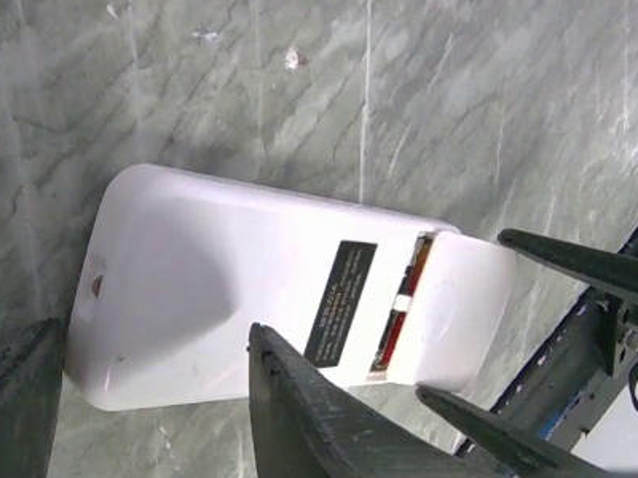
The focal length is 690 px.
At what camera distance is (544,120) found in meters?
0.28

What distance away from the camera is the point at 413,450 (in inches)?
3.37

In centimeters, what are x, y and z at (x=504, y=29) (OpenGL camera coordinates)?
(5.9, 6.8, -24.1)

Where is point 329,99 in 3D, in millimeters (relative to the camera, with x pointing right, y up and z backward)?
(2, 37, -188)

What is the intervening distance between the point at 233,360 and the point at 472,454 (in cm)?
21.5

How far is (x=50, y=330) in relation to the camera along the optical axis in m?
0.13

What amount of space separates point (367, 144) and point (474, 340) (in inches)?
2.94

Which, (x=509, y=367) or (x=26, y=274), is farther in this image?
(x=509, y=367)

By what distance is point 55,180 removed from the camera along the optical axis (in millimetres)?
133

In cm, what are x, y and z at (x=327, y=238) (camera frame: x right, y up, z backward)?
(0.1, 0.0, -17.6)

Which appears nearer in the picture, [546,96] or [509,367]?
[546,96]

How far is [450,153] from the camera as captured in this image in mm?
242

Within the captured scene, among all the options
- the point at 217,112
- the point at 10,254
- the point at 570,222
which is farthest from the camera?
the point at 570,222

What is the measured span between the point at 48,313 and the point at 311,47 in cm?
9.2

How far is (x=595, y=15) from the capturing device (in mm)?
285

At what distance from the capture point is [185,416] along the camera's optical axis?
18.6cm

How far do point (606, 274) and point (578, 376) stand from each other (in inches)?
9.27

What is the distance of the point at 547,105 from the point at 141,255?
19.5cm

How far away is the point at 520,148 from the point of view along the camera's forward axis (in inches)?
10.92

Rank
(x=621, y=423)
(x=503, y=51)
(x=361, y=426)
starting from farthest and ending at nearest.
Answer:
(x=621, y=423)
(x=503, y=51)
(x=361, y=426)

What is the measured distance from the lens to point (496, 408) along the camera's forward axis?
35.7cm

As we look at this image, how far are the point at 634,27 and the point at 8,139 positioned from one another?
0.28m

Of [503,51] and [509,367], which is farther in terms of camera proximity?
[509,367]
